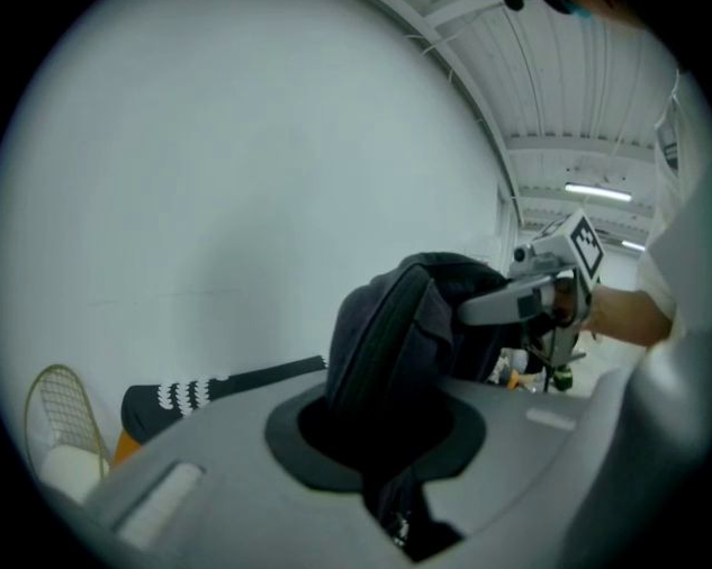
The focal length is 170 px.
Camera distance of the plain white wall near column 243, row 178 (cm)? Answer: Roughly 45.6 cm.
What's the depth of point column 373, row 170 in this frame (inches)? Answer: Roughly 29.6 in.
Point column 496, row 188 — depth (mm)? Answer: Roughly 2042 mm.
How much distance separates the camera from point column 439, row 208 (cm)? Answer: Roughly 114.7 cm.
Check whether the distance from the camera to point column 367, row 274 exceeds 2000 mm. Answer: No.
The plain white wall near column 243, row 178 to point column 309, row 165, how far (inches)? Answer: Roughly 10.1 in.
